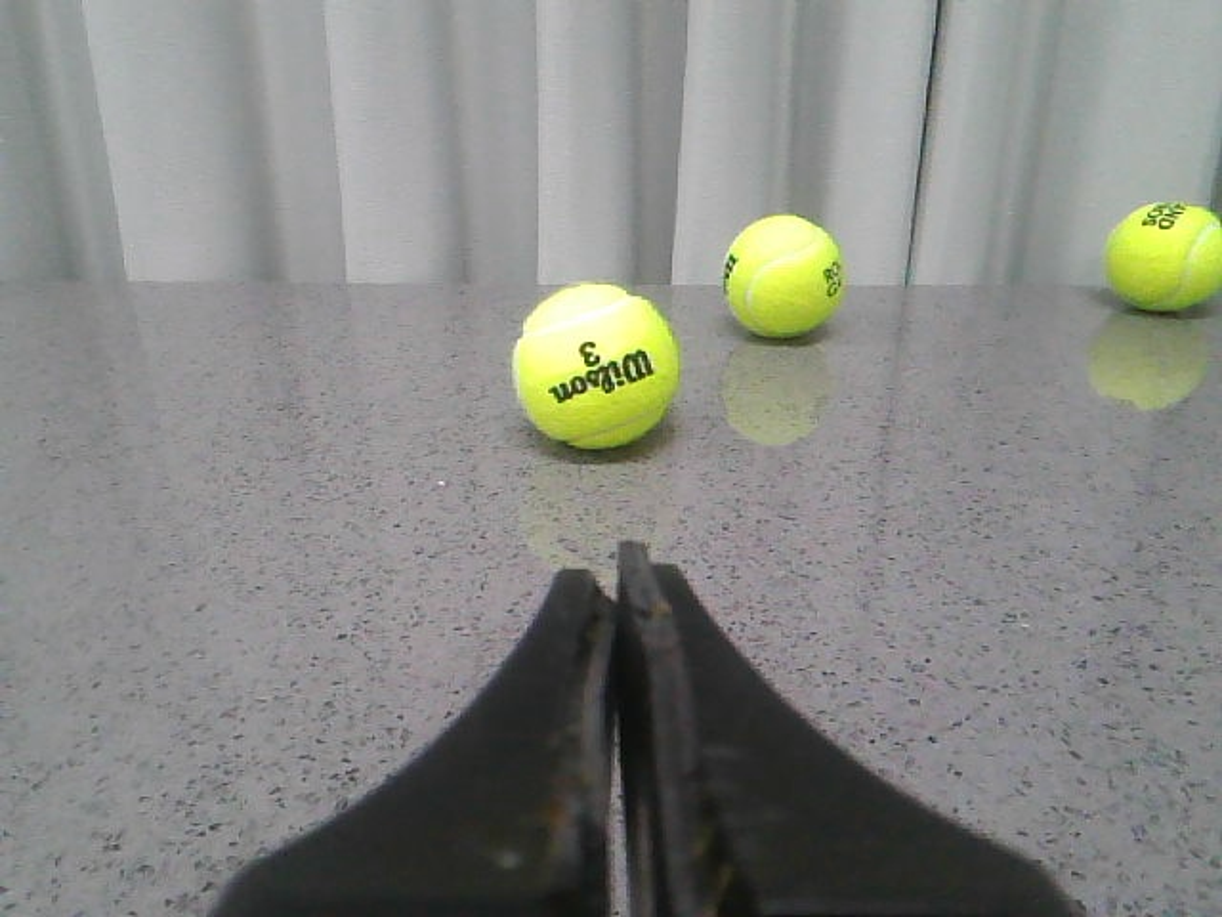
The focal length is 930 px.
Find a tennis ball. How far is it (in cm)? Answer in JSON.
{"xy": [596, 352], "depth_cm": 37.5}
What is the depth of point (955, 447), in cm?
40.8
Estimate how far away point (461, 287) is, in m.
0.68
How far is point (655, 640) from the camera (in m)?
0.10
